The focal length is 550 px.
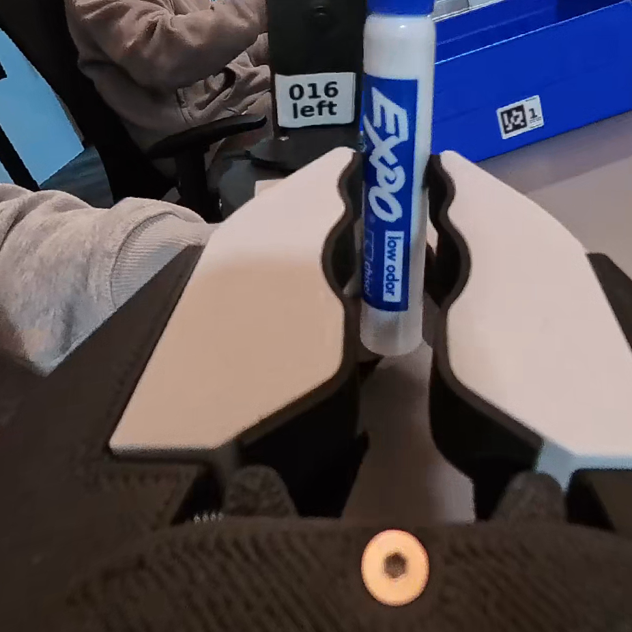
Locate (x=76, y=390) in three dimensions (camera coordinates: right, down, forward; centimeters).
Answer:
(-3.0, 0.8, 8.0)

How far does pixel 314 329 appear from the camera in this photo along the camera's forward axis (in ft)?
0.273

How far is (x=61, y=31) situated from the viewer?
106.3 centimetres

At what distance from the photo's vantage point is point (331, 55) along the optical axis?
240mm

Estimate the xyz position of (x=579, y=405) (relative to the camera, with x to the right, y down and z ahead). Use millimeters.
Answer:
(34, 11, 70)

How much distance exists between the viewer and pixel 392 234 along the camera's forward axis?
13.7 cm

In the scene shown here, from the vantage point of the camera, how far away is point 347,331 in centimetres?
8.2

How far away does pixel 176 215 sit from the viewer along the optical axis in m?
0.355

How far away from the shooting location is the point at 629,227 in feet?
1.049

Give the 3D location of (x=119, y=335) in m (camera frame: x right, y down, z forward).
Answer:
(-0.027, 0.001, 0.086)

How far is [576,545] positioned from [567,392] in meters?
0.021

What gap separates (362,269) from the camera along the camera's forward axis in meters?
0.152

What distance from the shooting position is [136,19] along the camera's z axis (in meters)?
0.954
